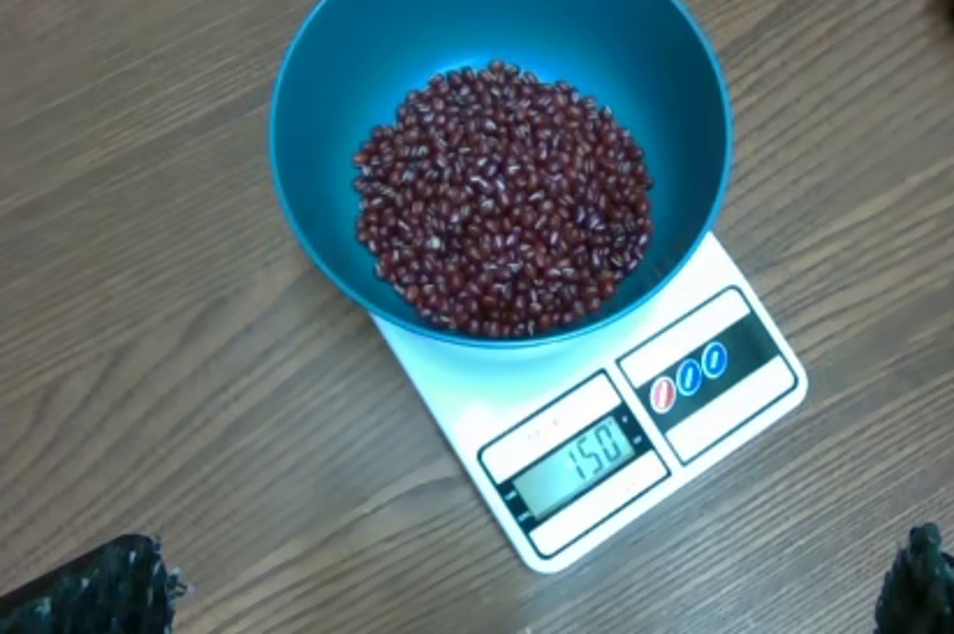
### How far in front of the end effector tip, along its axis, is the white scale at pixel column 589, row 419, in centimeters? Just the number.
20.4

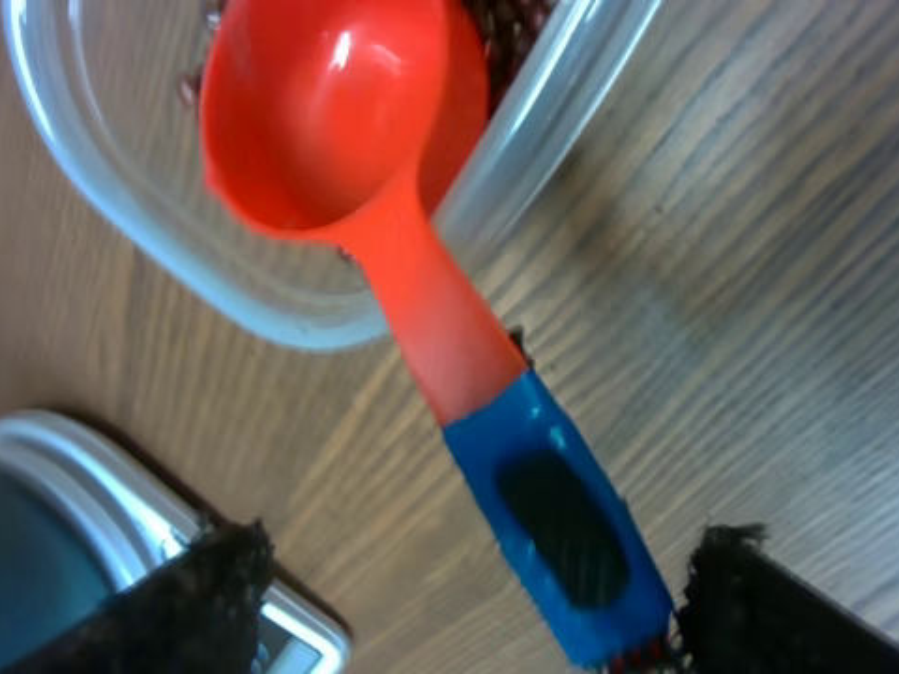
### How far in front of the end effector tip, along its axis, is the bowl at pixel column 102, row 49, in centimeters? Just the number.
17.2

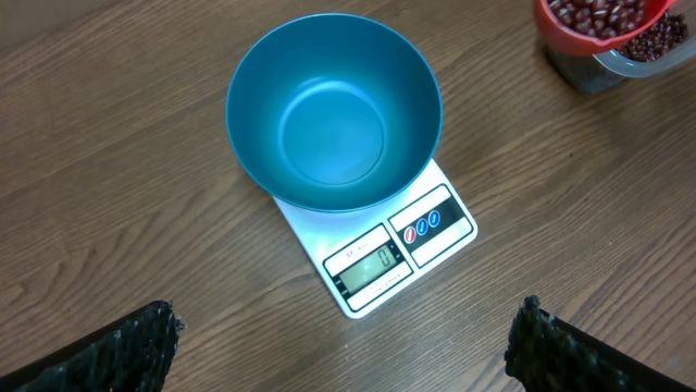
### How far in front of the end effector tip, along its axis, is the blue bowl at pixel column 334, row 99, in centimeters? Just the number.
27.9

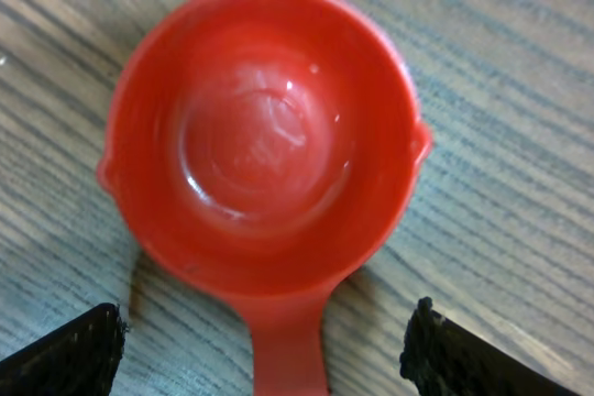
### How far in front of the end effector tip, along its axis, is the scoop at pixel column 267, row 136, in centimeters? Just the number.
2.5

